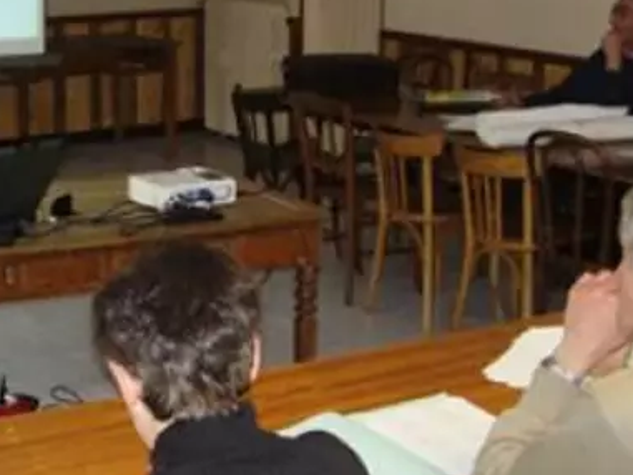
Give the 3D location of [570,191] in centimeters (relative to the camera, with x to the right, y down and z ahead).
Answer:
(92, -17, 552)

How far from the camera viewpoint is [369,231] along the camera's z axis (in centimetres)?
692

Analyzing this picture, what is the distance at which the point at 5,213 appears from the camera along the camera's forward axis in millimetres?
3653

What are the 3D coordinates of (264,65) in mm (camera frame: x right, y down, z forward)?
(-313, -1049, 9064)

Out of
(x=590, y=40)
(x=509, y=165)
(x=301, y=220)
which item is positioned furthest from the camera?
(x=590, y=40)

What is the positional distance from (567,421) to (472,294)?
4.18 m

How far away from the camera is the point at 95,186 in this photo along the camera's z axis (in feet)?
13.8

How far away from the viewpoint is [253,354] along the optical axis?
1534 millimetres

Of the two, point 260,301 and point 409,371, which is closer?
point 260,301

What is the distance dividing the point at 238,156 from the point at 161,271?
7.46 metres

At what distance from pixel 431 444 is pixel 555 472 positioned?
1.47 ft

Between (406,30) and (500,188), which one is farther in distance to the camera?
(406,30)

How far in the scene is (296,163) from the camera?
6.24 metres

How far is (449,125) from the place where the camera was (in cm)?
560

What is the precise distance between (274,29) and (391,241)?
9.03 ft

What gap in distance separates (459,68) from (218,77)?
7.60 feet

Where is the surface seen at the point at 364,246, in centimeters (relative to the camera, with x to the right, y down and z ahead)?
(21, 4, 671)

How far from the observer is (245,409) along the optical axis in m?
1.51

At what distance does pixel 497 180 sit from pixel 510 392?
8.55ft

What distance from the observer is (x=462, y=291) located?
5379 mm

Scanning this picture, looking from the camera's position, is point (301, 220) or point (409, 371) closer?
point (409, 371)

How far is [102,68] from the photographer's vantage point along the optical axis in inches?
342

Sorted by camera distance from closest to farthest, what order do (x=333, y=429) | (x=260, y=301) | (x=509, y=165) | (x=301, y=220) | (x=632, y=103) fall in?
(x=260, y=301) → (x=333, y=429) → (x=301, y=220) → (x=509, y=165) → (x=632, y=103)
